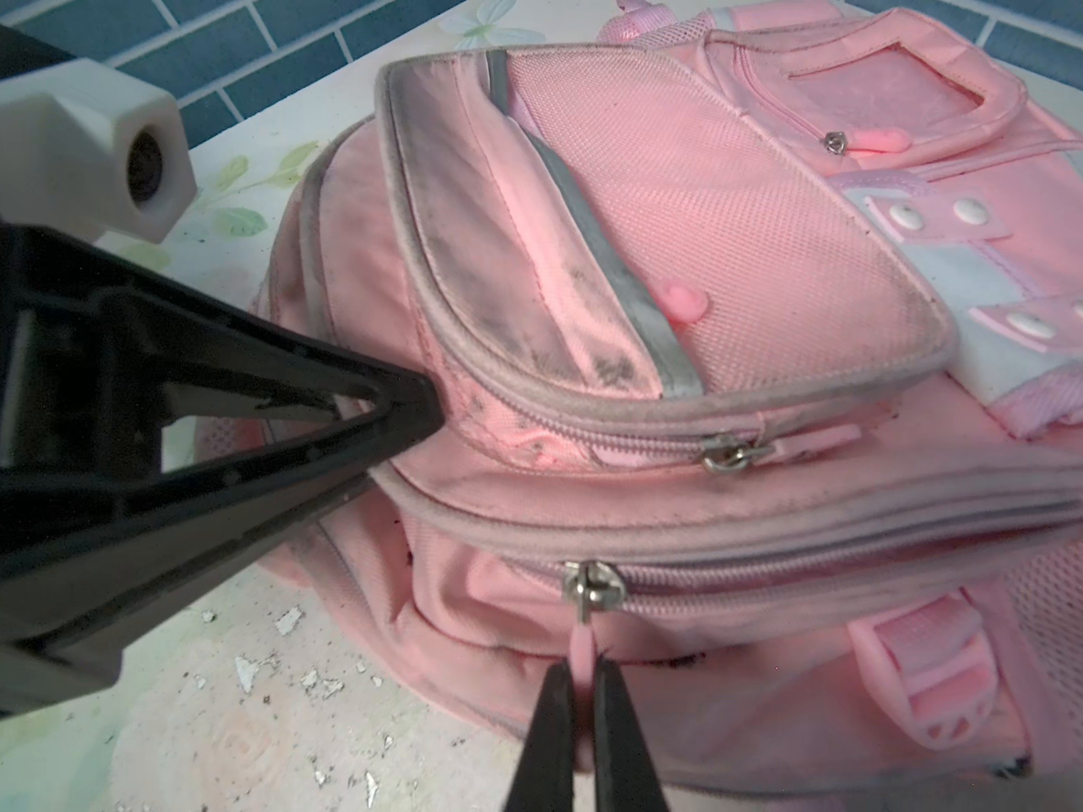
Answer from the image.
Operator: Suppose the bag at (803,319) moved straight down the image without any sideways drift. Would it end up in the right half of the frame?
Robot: yes
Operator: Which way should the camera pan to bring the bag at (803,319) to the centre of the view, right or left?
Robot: right
